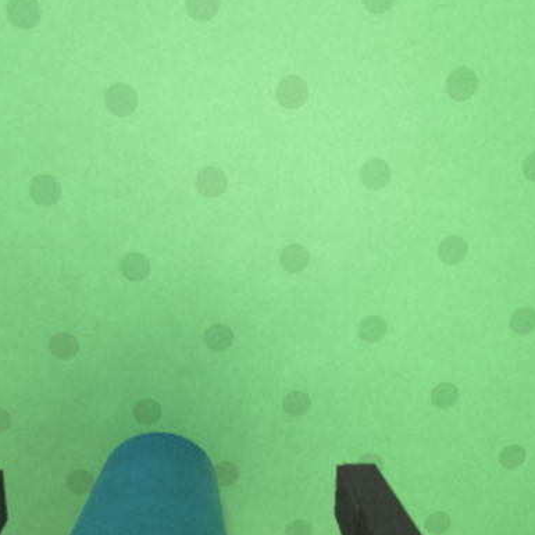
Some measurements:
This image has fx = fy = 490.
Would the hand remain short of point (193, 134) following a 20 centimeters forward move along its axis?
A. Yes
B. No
B.
